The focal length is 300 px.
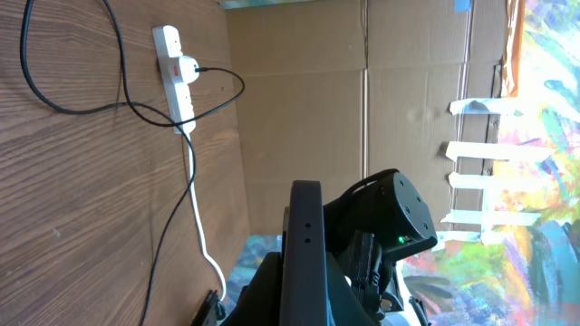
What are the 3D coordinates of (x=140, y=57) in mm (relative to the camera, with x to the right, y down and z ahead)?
(-260, -183, 503)

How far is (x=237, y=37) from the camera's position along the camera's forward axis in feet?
3.070

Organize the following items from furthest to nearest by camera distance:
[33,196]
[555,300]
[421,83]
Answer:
[555,300] → [421,83] → [33,196]

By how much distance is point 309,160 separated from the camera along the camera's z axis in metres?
1.021

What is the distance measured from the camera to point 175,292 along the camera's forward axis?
0.584 meters

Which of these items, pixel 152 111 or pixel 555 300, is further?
pixel 555 300

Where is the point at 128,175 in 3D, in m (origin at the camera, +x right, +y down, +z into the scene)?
(-0.257, 0.018, 0.462)

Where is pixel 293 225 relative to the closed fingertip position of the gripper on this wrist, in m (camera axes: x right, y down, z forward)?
(0.002, -0.015, -0.006)

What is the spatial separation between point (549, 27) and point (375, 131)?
54.6 cm

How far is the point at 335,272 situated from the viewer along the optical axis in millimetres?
77

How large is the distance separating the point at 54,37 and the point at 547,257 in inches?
56.06

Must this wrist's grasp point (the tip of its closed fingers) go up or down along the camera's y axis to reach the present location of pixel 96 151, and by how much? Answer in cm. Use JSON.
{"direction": "up", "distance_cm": 5.0}

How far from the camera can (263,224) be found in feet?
3.675

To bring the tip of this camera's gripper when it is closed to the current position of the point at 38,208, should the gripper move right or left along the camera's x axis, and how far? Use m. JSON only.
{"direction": "left", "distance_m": 0.274}

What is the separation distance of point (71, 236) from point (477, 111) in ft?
3.408

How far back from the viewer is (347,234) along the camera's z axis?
24.1 centimetres

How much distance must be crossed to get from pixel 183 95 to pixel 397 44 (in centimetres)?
64.8

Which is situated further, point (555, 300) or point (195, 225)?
point (555, 300)

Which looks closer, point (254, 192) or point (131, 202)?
point (131, 202)

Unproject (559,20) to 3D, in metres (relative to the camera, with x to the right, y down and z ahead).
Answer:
(0.744, -0.397, 0.811)

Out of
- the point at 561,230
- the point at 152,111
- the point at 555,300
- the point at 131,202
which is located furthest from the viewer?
the point at 555,300

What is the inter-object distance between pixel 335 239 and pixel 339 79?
2.520ft

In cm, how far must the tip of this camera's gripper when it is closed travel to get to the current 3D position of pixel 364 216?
14.8

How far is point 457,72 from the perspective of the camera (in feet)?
2.897

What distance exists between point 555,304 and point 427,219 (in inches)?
49.17

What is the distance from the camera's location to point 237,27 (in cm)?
92.8

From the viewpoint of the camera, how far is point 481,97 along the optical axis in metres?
0.892
